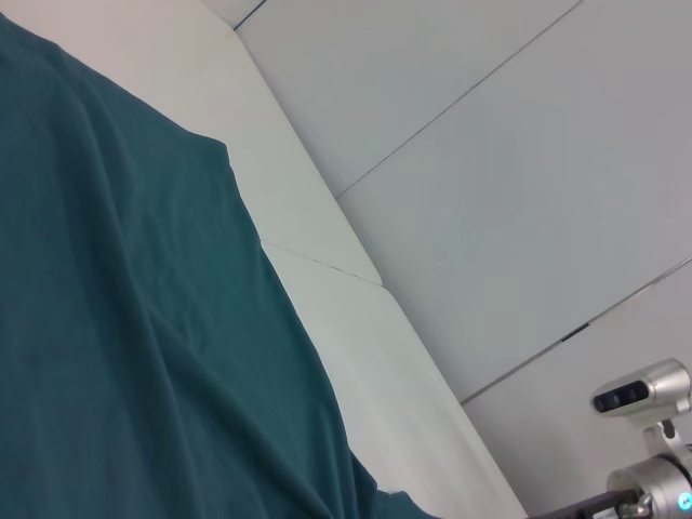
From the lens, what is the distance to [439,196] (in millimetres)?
1001

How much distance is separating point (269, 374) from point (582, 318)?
0.543 meters

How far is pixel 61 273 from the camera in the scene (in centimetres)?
38.3

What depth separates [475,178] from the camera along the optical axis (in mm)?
980

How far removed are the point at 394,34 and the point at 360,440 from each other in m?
0.725

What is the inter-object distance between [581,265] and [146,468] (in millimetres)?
710

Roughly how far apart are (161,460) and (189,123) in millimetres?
452

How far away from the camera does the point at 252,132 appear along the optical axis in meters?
0.896

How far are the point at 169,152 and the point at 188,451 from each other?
34.0 cm

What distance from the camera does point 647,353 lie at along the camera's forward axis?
2.800 feet

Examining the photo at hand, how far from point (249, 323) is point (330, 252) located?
33.6 cm

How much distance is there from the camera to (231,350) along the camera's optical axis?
48.1cm

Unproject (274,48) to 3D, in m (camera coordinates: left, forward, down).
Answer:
(0.114, 1.167, -0.382)

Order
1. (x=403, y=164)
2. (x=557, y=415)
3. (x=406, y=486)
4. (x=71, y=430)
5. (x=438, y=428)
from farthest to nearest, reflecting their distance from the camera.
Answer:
(x=403, y=164), (x=557, y=415), (x=438, y=428), (x=406, y=486), (x=71, y=430)

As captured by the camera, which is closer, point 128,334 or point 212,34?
point 128,334

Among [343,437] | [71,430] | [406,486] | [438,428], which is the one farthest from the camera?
[438,428]

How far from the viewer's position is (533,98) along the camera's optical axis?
95.9cm

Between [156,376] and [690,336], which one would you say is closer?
[156,376]

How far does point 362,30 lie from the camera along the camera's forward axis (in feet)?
3.598

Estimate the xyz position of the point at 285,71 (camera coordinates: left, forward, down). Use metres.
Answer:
(0.092, 1.151, -0.335)

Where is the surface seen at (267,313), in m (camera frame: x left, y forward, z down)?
(0.062, 0.570, 0.042)

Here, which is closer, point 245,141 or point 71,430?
point 71,430

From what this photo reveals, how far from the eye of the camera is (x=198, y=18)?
1040mm
